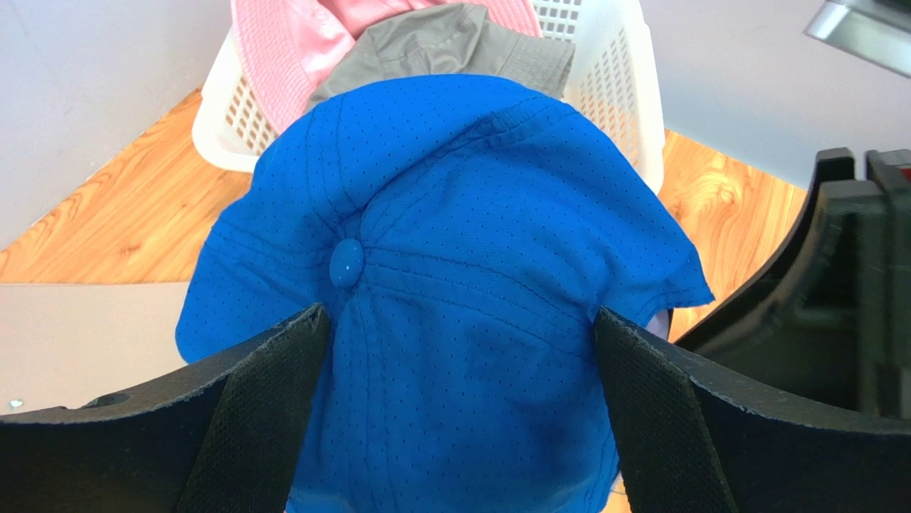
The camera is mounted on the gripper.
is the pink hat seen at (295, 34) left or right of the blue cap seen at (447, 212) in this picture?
left
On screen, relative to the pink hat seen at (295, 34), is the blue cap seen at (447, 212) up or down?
down
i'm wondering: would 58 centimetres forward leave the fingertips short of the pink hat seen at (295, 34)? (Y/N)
N
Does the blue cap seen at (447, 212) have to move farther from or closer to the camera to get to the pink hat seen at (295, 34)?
farther
